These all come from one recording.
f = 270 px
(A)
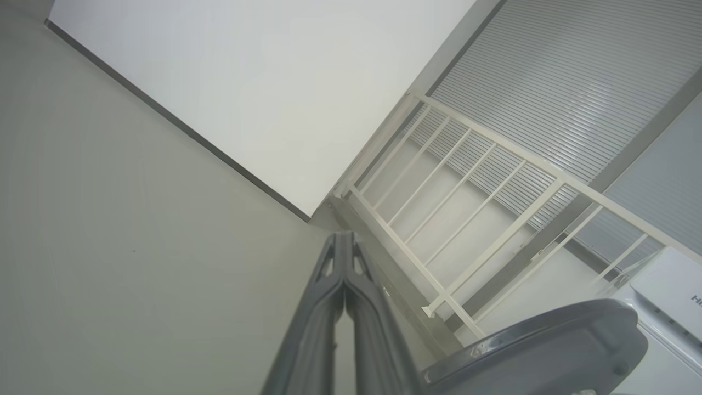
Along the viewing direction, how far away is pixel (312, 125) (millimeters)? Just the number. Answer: 1498
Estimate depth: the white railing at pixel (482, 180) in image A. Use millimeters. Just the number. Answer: 1215
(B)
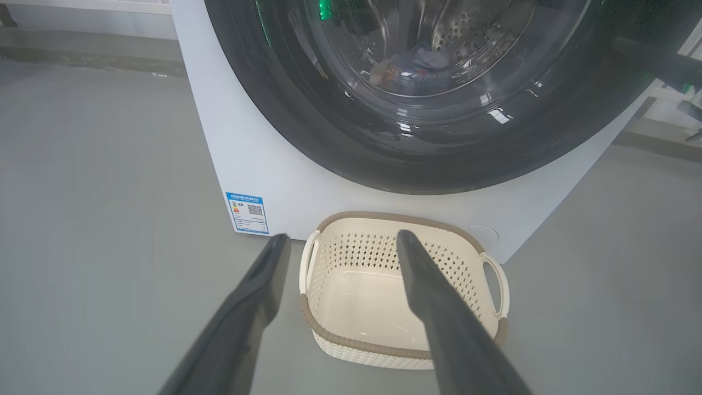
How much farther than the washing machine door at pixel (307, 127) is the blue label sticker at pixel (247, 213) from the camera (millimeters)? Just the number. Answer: 181
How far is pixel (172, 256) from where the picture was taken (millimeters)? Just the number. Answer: 513
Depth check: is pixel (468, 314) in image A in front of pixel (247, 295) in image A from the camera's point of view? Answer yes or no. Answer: No.
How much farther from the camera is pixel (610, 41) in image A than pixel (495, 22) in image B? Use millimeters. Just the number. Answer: 785
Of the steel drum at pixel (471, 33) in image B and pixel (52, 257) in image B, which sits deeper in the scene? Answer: pixel (52, 257) in image B
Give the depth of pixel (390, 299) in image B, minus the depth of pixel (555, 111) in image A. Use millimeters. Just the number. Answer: -661
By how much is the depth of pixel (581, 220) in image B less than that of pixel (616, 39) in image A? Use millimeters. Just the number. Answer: 359
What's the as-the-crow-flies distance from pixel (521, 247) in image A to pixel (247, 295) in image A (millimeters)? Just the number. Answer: 1042
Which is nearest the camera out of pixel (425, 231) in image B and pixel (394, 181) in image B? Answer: pixel (394, 181) in image B
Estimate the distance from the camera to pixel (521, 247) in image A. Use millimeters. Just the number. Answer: 1062
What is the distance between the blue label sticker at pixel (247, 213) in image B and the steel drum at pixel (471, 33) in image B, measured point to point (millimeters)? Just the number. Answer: 453
